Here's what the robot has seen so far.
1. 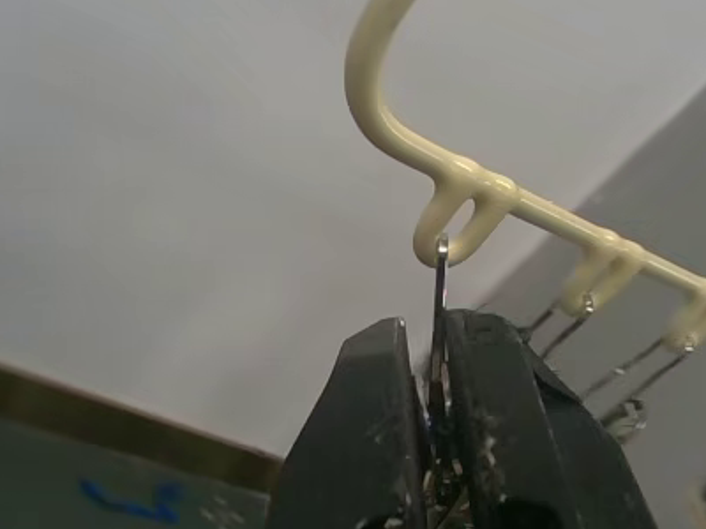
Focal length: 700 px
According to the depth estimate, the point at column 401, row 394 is 8 centimeters from the camera.
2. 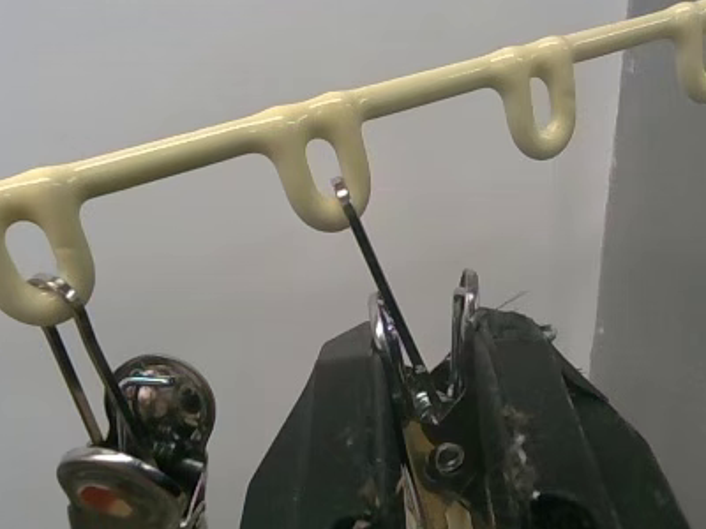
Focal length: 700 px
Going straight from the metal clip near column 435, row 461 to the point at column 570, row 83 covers 9 centimeters.
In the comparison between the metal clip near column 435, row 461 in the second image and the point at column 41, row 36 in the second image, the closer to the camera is the metal clip near column 435, row 461 in the second image.
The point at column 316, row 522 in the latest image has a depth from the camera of 7 centimeters.
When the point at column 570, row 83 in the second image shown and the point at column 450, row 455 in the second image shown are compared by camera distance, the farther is the point at column 570, row 83 in the second image shown.
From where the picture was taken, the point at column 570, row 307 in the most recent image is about 90 centimeters away.
